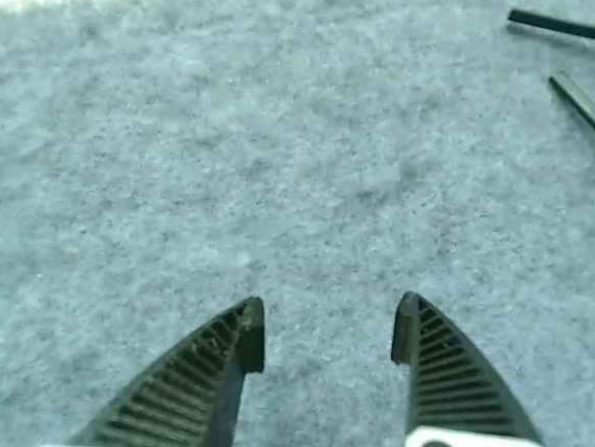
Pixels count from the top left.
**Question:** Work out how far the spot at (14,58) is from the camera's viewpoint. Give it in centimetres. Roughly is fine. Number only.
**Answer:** 17

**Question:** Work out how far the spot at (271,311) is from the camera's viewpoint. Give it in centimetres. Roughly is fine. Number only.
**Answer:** 15

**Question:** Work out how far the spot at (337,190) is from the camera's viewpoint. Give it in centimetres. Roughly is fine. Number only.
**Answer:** 16

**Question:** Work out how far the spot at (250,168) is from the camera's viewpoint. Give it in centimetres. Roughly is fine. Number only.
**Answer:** 16

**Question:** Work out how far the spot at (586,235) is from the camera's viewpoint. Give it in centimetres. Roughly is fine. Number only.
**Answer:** 15

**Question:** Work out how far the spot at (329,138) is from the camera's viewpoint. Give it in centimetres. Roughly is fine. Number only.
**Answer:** 16

